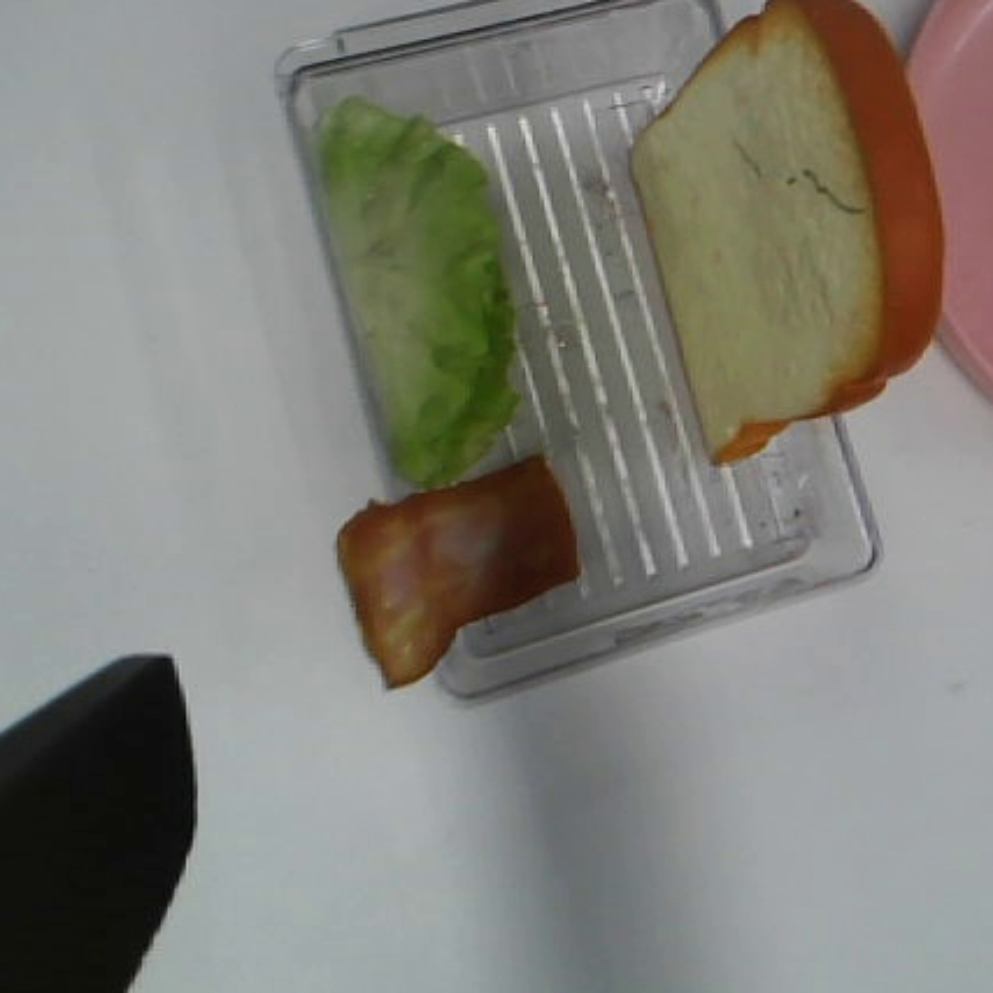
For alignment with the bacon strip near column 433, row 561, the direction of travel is left.
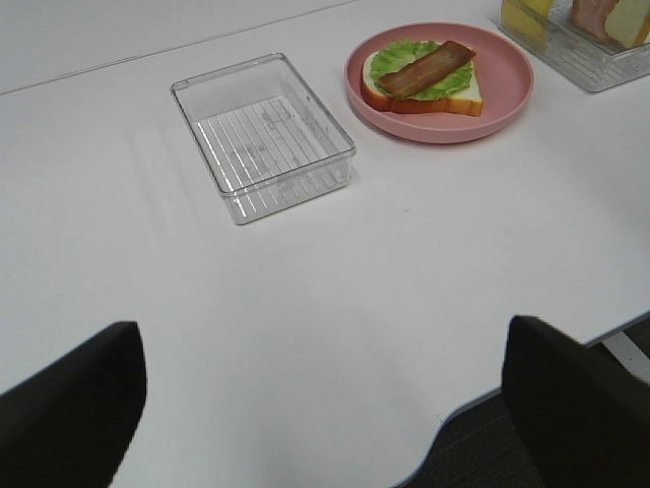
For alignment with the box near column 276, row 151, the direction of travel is left.
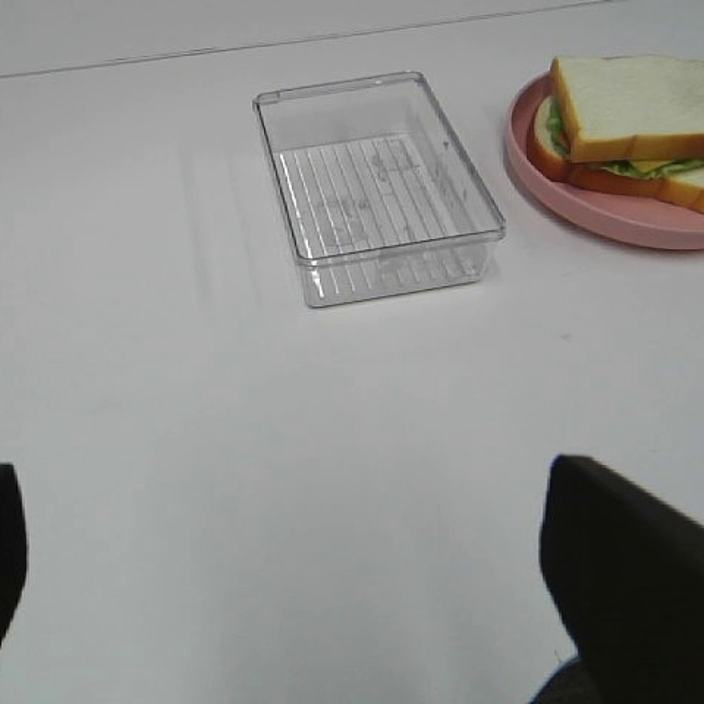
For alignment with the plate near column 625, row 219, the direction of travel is right.
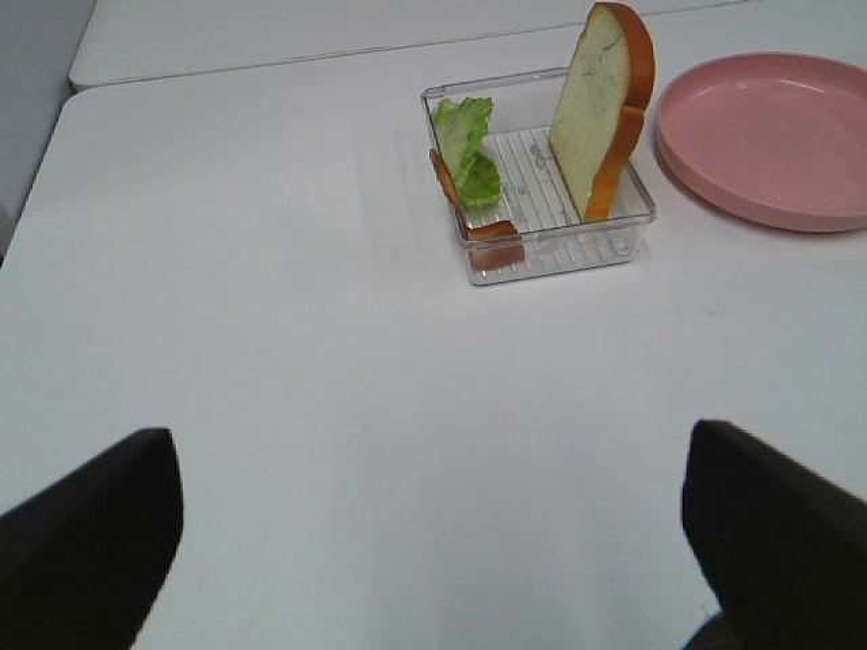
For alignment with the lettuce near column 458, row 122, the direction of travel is right.
